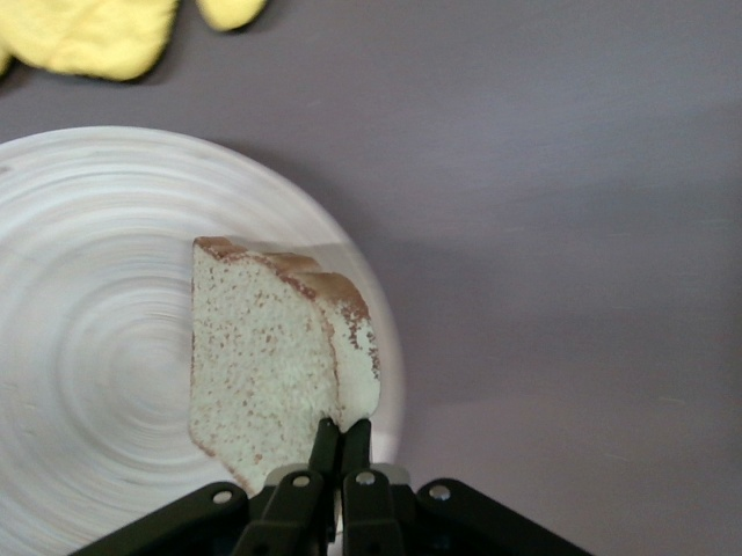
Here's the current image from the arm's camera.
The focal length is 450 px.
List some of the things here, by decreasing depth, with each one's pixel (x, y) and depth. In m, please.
1. white round plate: [99, 227], 0.252 m
2. yellow glove: [114, 39], 0.244 m

